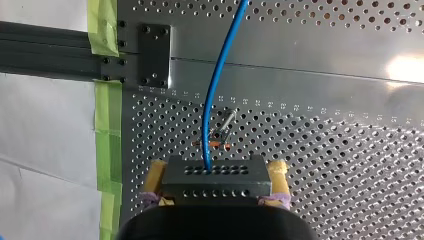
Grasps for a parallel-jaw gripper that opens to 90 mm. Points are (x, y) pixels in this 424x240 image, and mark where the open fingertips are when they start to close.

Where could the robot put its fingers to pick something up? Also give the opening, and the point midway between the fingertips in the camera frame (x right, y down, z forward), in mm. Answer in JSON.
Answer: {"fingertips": [[219, 117], [237, 131]], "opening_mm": 37, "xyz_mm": [25, -6, 490]}

